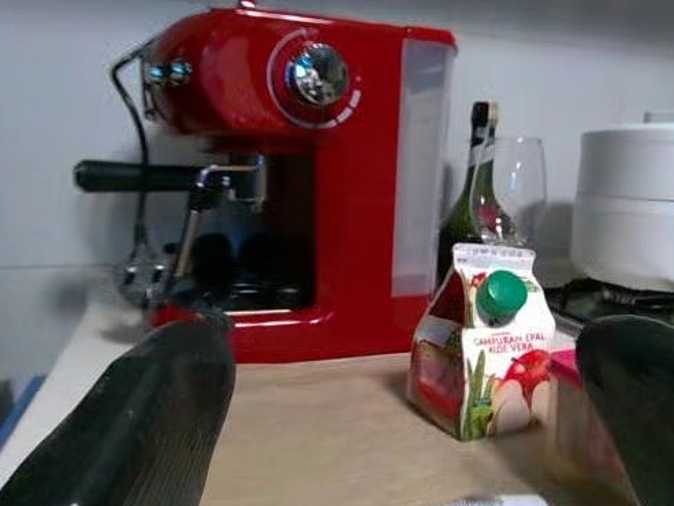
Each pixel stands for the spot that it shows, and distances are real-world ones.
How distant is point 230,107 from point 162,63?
0.227 ft

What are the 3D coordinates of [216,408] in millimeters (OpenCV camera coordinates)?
(-20, 26, 92)

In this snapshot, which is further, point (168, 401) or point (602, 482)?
point (602, 482)

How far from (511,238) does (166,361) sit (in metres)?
0.547

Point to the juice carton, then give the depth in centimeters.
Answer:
[480,339], 33.4 centimeters

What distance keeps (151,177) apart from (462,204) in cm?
33.9

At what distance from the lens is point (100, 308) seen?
1.941 feet

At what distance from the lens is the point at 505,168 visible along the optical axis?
22.74 inches

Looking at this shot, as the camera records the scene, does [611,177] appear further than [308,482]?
Yes

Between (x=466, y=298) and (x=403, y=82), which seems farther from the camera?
(x=403, y=82)

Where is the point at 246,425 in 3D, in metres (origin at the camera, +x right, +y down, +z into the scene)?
(-0.056, 0.108, 0.343)

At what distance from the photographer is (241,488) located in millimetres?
275

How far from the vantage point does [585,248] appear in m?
0.624

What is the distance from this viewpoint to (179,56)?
427 millimetres

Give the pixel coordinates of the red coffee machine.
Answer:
(295, 172)

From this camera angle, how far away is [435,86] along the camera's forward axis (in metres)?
0.473

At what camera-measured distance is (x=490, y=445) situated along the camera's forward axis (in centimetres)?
32.4

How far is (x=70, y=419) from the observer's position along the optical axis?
2.63 inches

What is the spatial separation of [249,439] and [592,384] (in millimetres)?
266
